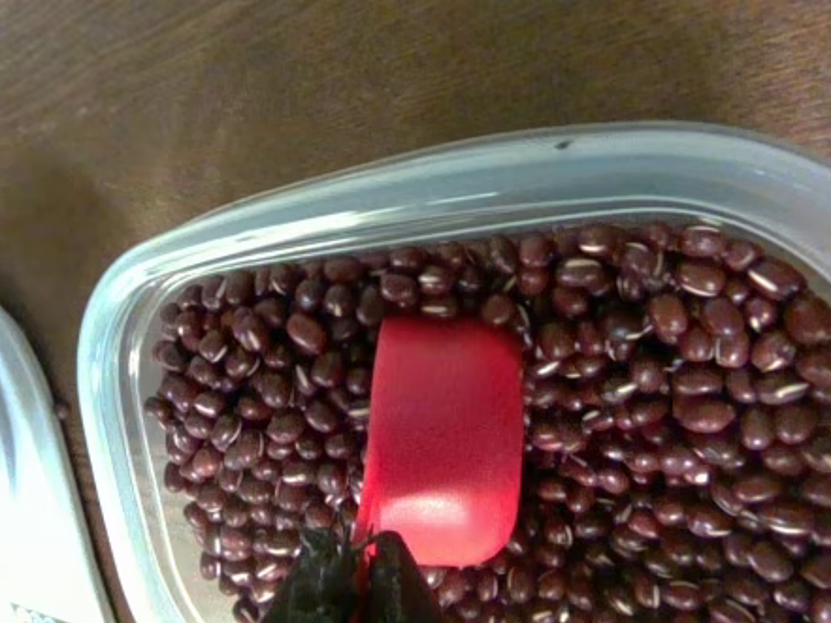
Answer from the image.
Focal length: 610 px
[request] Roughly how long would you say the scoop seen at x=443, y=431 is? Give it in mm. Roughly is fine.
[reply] approximately 47 mm
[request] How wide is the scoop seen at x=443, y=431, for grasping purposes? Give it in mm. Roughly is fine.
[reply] approximately 28 mm
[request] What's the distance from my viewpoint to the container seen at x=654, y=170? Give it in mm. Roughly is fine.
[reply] approximately 73 mm
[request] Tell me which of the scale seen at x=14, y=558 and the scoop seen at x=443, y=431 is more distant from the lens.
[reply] the scale
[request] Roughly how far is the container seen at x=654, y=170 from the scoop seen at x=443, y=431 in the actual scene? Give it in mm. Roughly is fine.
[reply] approximately 57 mm
